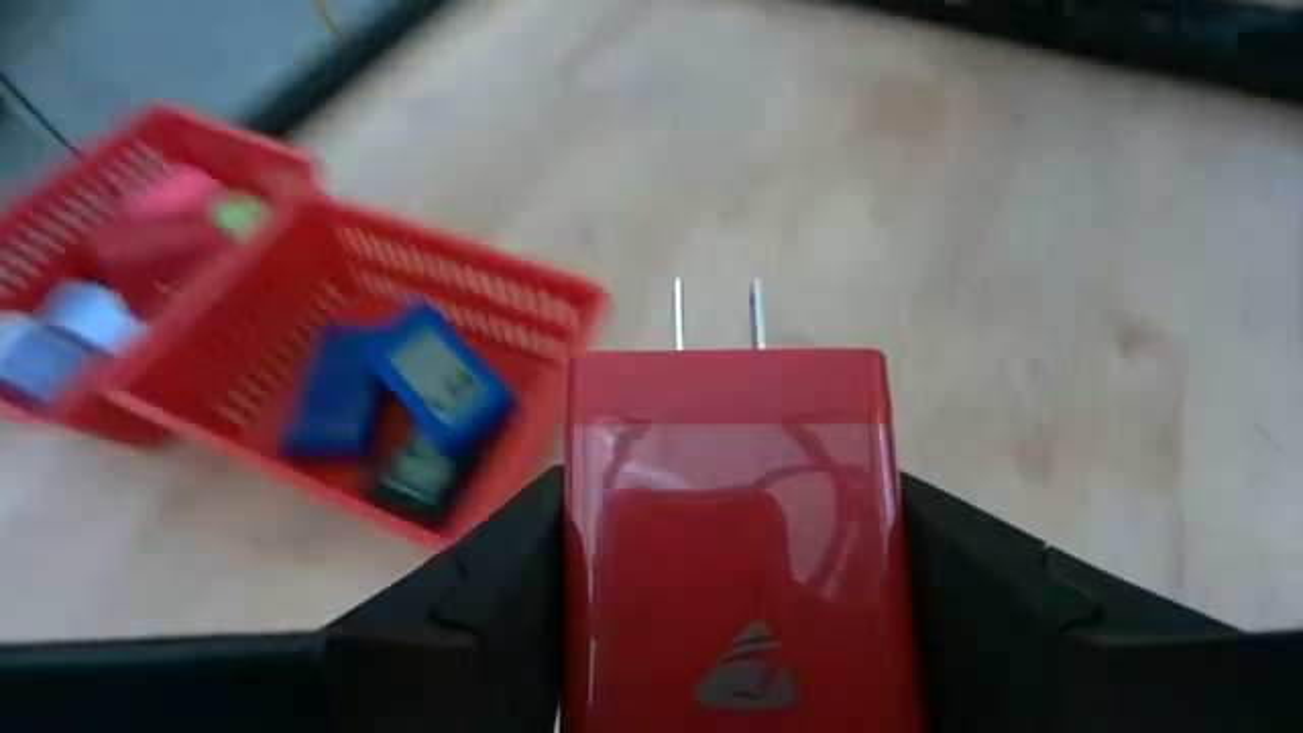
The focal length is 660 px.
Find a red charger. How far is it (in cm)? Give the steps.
Location: (740, 632)
Endpoints: (567, 506), (898, 506)
Apparent size = 898 − 567 = 331 px
Actual size ≈ 4.2 cm
Depth = focal length × actual size ÷ apparent size = 660 × 4.2 ÷ 331 = 8.4 cm
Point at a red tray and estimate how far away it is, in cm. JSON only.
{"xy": [347, 263], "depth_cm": 30.1}
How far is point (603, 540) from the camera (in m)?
0.082
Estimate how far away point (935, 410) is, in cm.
28.0
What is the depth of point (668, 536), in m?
0.081
